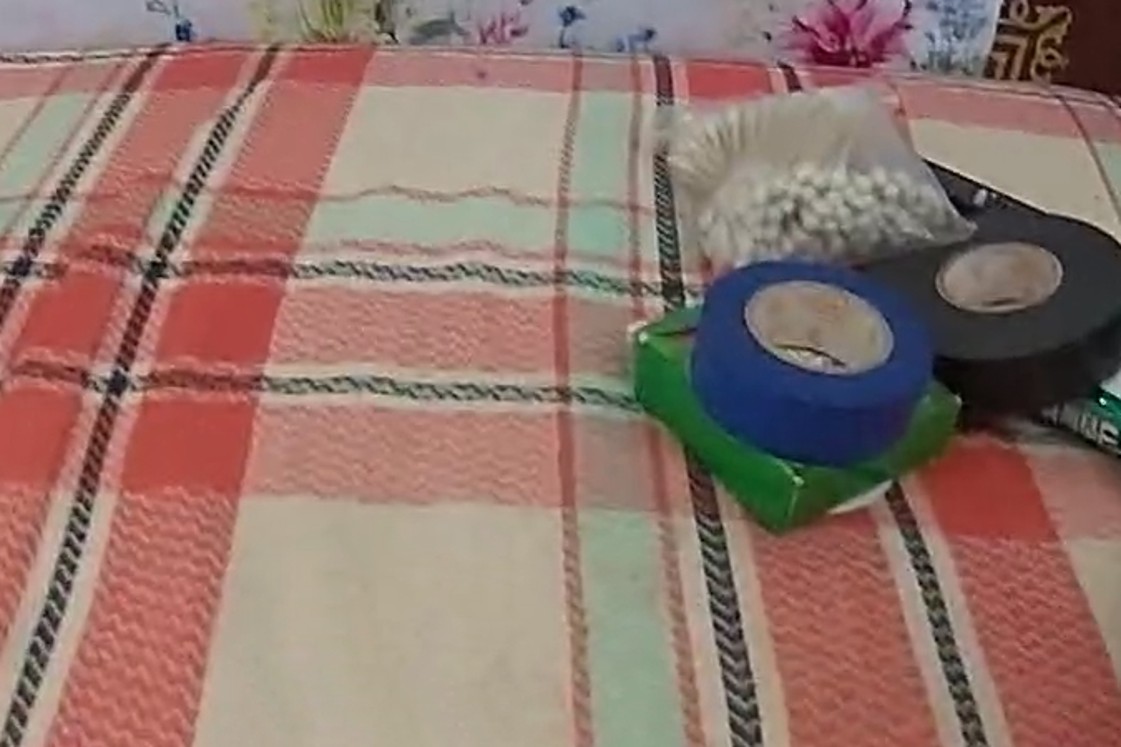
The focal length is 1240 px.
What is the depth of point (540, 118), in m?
0.405
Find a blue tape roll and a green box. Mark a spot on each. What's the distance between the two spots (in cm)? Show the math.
Blue tape roll: at (819, 366), depth ≈ 27.5 cm
Green box: at (783, 493), depth ≈ 28.1 cm
Gap across the image ≈ 3.0 cm
Depth gap = 28.1 − 27.5 = 0.6 cm
Distance = √(gap across the image² + depth gap²) = √(3.0² + 0.6²) = 3.1 cm
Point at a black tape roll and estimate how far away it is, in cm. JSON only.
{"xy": [1032, 306], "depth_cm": 31.3}
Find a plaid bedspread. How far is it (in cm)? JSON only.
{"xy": [7, 485], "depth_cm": 27.2}
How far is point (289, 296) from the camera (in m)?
0.328
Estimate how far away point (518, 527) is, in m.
0.279
